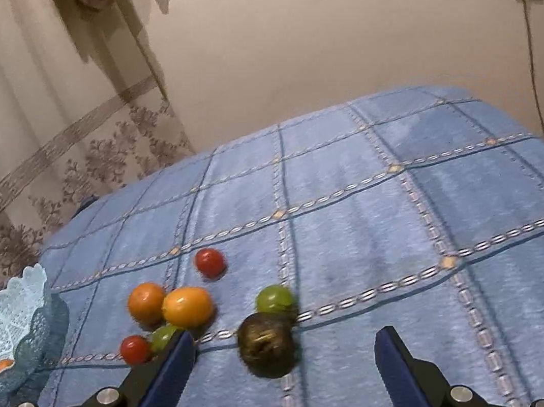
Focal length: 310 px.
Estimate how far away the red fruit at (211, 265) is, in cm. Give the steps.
Actual size ≈ 3.1 cm
Opposite edges: (203, 248), (218, 278)
Size in pixels = sqrt((218 - 203)^2 + (278 - 248)^2) = 34 px
Distance = focal length * actual size / size in pixels = 310 * 3.1 / 34 = 28.3 cm
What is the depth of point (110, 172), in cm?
75.2
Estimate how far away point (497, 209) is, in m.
0.213
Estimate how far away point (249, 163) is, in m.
0.441
